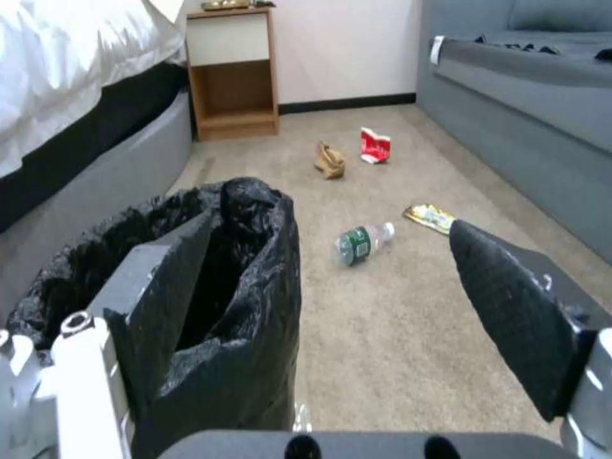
In this photo, of the surface at x=27, y=302 and the trash bin near x=255, y=305, the one closer to the camera is the trash bin near x=255, y=305.
Looking through the camera, the surface at x=218, y=128 is about 1.542m away.
Judging by eye, the surface at x=120, y=152 is 0.899m from the camera.
Seen from the camera, the surface at x=173, y=35 lies at a depth of 1.189m.
